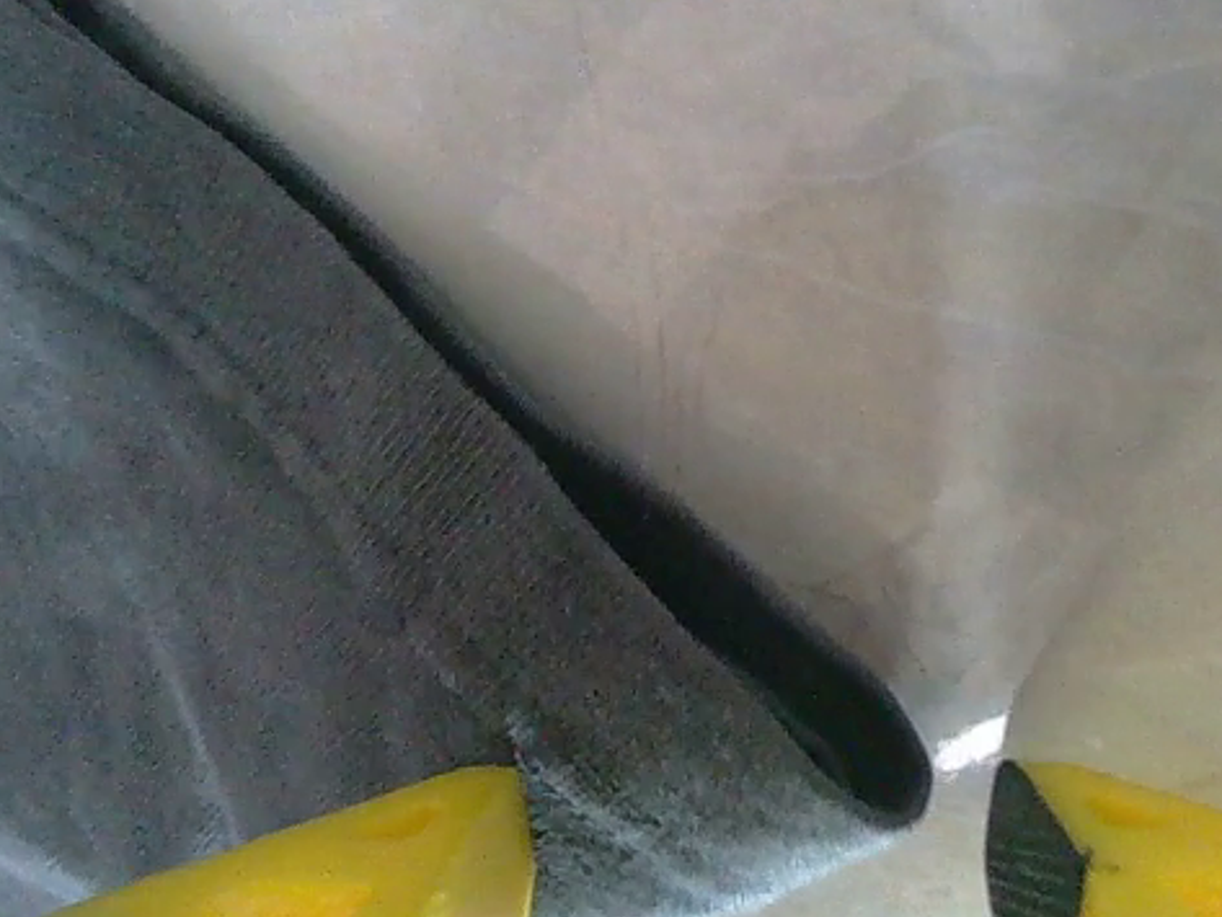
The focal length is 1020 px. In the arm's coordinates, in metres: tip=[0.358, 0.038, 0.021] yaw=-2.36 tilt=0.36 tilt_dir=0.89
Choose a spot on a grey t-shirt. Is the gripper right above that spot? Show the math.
Grey t-shirt: at (187, 484)
Going straight down, the gripper lands at: (758, 817)
Error right in the image ≈ -0.060 m
Error up in the image ≈ 0.025 m
Image right, in the arm's axes = (cos(yaw), sin(yaw)) = (cos(-2.36), sin(-2.36)) = (-0.710, -0.704)
Image up, in the arm's axes = (-sin(yaw), cos(yaw)) = (0.704, -0.710)
Move = error right * image right + error up * image up = -0.060 * (-0.710, -0.704) + 0.025 * (0.704, -0.710) = (0.060, 0.024) m
Goal = tip + move = (0.358, 0.038) + (0.060, 0.024) = (0.418, 0.062) m
Distance to move = sqrt(0.060^2 + 0.024^2) = 0.065 m
Lined up (within 0.02 m)? 0.065 >= 0.02, so no
